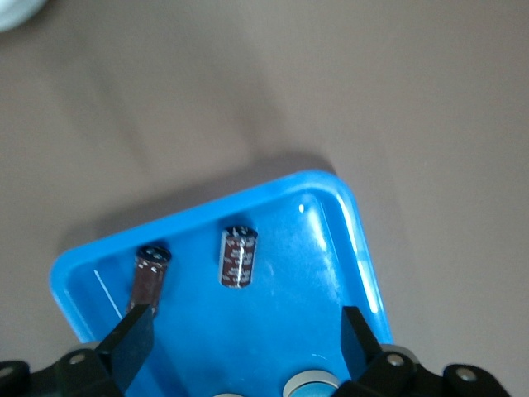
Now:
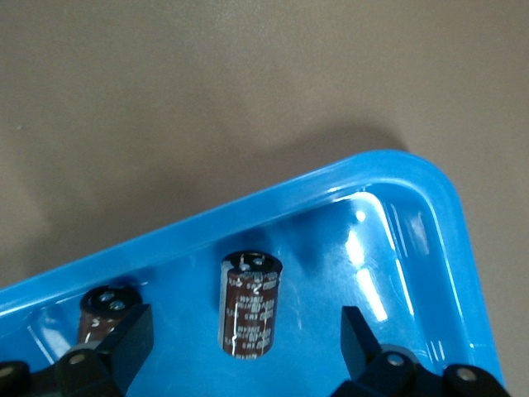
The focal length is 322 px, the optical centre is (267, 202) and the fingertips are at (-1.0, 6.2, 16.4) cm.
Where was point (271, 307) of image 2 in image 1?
[250, 258]
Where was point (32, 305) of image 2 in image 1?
[99, 257]
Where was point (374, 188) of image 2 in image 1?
[313, 191]
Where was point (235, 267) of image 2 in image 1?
[230, 234]
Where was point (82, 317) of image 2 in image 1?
[137, 260]
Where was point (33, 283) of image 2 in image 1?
[100, 243]
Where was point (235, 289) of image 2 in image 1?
[230, 246]
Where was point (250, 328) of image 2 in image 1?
[237, 269]
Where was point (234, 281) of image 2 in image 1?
[230, 241]
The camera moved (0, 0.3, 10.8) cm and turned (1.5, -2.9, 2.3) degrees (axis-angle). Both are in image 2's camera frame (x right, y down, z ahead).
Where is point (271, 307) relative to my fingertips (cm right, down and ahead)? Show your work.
Match in image 1: (250, 258)
Lens distortion: small
Without the rotation = (250, 258) rotated by (-1.5, 2.9, -2.3) degrees = (269, 267)
Shift in y = 267 - 307 = -40 px
Pixels from centre = 267 - 202 = 65 px
Depth = (focal length * move down - pixels from centre * move ahead) / shift = (322 * 0.3 - 65 * 10.8) / (-40) = (96.6 - 702) / (-40) = -605.4 / (-40) = 15.1 cm
Right of the camera = (x - centre x) * depth / focal length = (271 - 267) * 15.1 / 322 = 0.2 cm
Down from the camera = (y - centre y) * depth / focal length = (307 - 202) * 15.1 / 322 = 4.9 cm
From the fingertips = (right, down, depth) - fingertips = (0.2, 4.9, 15.1) - (-1.0, 6.2, 16.4) = (1.2, -1.3, -1.3) cm
Between the fingers? maybe
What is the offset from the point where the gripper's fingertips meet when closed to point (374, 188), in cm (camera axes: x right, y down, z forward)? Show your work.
Match in image 1: (313, 191)
Lens distortion: small
Without the rotation = (313, 191) rotated by (-1.5, 2.9, -2.3) degrees = (329, 197)
Shift in x = 329 - 374 = -45 px
Pixels from centre = 329 - 267 = 62 px
Depth = (focal length * move right - pixels from centre * move ahead) / shift = (322 * 0 - 62 * 10.8) / (-45) = (0 - 669.6) / (-45) = -669.6 / (-45) = 14.9 cm
Right of the camera = (x - centre x) * depth / focal length = (374 - 267) * 14.9 / 322 = 5.0 cm
Down from the camera = (y - centre y) * depth / focal length = (188 - 202) * 14.9 / 322 = -0.6 cm
From the fingertips = (right, down, depth) - fingertips = (5.0, -0.6, 14.9) - (-1.0, 6.2, 16.4) = (6.0, -6.8, -1.5) cm
Between the fingers? no
